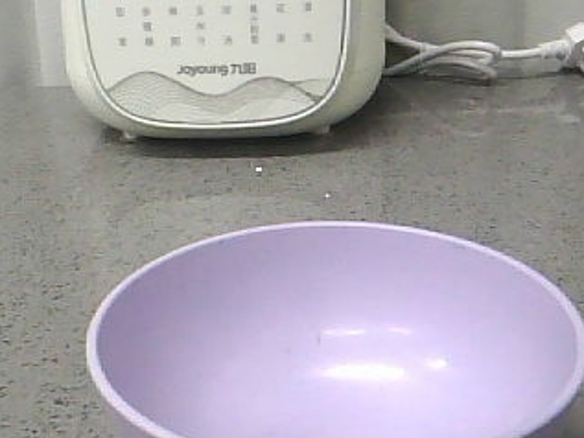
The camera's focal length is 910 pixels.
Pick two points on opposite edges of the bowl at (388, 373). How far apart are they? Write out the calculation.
True span ≈ 12.8 cm
Endpoints: (99, 306), (564, 414)
Span in the image = √((564 − 99)² + (414 − 306)²) = 477 px
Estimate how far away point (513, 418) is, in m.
0.26
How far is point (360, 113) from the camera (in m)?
0.62
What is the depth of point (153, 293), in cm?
28.1
